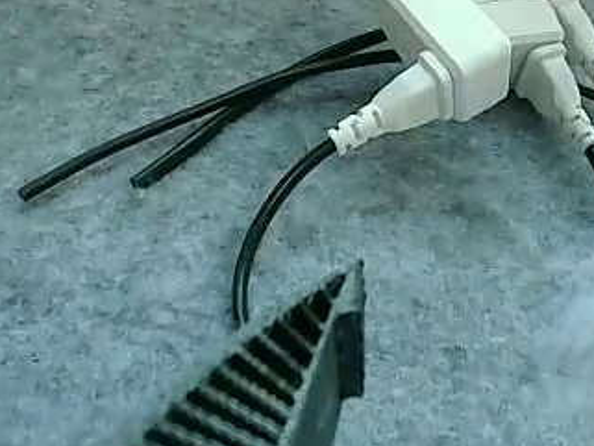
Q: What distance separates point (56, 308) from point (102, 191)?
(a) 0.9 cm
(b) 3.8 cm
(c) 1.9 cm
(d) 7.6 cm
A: (b)
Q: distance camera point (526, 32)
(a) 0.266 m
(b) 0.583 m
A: (a)
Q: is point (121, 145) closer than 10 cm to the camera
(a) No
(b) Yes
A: (a)
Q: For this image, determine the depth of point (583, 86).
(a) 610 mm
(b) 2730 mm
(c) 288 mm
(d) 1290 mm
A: (c)
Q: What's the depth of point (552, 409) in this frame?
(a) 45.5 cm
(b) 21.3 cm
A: (b)
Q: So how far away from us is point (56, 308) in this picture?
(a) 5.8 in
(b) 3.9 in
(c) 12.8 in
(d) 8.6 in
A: (d)
